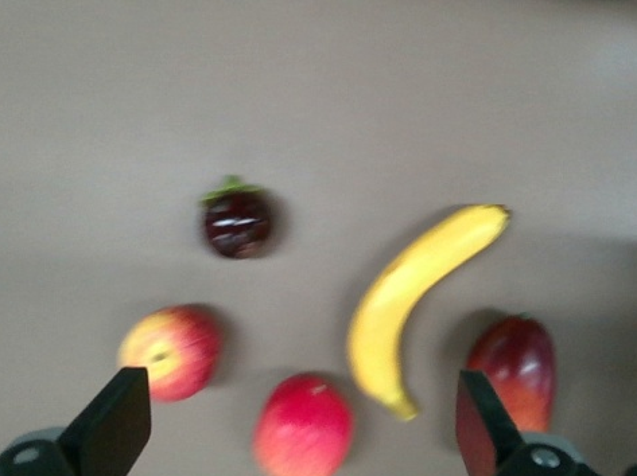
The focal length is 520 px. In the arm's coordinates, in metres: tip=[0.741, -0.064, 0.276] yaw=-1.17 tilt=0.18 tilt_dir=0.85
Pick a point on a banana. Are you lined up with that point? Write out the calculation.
Banana: pixel (406, 301)
Going straight down, the gripper lands at: (351, 296)
Gap right in the image ≈ 0.044 m
Gap up in the image ≈ 0.000 m
Image right, in the arm's axes = (cos(yaw), sin(yaw)) = (cos(-1.17), sin(-1.17)) = (0.390, -0.921)
Image up, in the arm's axes = (-sin(yaw), cos(yaw)) = (0.921, 0.390)
Move = gap right × image right + gap up × image up = 0.044 × (0.390, -0.921) + 0.000 × (0.921, 0.390) = (0.017, -0.041) m
Goal = tip + move = (0.741, -0.064) + (0.017, -0.041) = (0.758, -0.105) m
Length of the move = √(0.017² + (-0.041)²) = 0.044 m
Lined up (within 0.02 m)? 0.044 ≥ 0.02, so no
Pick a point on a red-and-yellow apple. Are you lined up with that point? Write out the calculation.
Red-and-yellow apple: pixel (170, 351)
Going straight down, the gripper lands at: (351, 296)
Gap right in the image ≈ -0.136 m
Gap up in the image ≈ -0.035 m
Image right, in the arm's axes = (cos(yaw), sin(yaw)) = (cos(-1.17), sin(-1.17)) = (0.390, -0.921)
Image up, in the arm's axes = (-sin(yaw), cos(yaw)) = (0.921, 0.390)
Move = gap right × image right + gap up × image up = -0.136 × (0.390, -0.921) + (-0.035) × (0.921, 0.390) = (-0.085, 0.112) m
Goal = tip + move = (0.741, -0.064) + (-0.085, 0.112) = (0.656, 0.048) m
Length of the move = √((-0.085)² + 0.112²) = 0.141 m
Lined up (within 0.02 m)? 0.141 ≥ 0.02, so no
